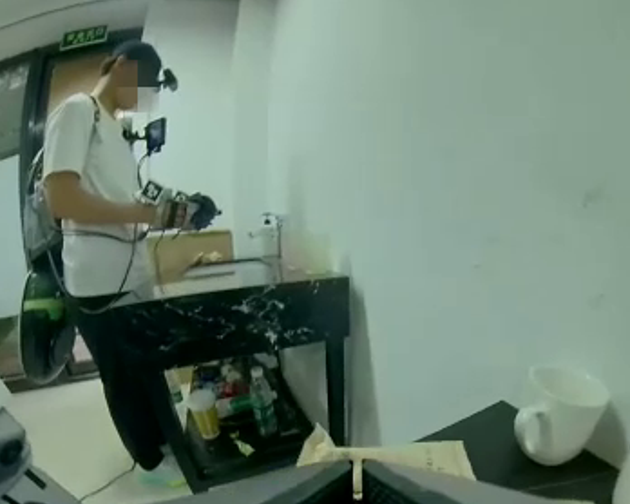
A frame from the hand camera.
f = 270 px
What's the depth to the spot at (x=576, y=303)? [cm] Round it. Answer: 19
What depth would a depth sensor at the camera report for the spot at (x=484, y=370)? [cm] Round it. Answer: 29
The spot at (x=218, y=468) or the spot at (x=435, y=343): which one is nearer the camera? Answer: spot at (x=435, y=343)
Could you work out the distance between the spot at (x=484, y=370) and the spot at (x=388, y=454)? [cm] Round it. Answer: 21
